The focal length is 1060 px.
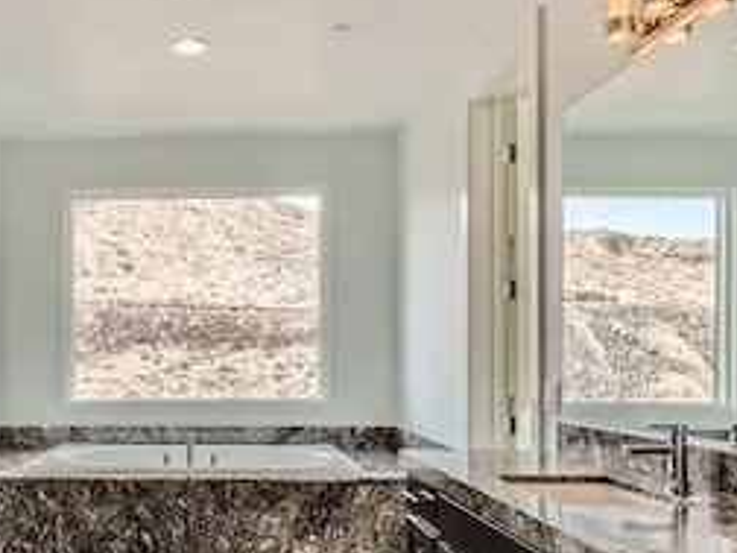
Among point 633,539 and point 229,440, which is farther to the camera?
point 229,440

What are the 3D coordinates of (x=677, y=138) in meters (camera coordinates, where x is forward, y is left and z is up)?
(2.87, -0.75, 0.33)

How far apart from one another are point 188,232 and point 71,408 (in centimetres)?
128

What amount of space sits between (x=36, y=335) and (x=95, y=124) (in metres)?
1.32

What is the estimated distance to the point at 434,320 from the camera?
541 centimetres

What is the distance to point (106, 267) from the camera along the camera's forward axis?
6326mm

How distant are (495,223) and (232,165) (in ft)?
7.46

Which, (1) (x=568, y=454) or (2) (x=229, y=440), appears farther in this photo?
(2) (x=229, y=440)

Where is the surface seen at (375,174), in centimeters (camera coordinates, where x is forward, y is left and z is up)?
(654, -2, 60)

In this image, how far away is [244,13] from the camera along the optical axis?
13.9 feet

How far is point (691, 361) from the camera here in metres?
2.77

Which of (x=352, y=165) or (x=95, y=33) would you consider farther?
(x=352, y=165)

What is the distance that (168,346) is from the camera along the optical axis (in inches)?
250

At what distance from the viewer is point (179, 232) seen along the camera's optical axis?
21.1ft

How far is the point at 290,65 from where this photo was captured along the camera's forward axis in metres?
5.02

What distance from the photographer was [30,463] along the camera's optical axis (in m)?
5.21

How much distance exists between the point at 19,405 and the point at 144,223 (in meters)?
1.35

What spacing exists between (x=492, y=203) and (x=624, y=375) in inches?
66.7

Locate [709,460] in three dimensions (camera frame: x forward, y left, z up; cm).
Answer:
(269, -80, -45)

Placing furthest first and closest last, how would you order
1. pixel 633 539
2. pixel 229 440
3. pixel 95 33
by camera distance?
pixel 229 440
pixel 95 33
pixel 633 539

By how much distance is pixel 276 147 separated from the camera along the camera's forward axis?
6481mm

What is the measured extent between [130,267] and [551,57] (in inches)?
132

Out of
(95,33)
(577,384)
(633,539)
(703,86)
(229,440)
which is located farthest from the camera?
(229,440)
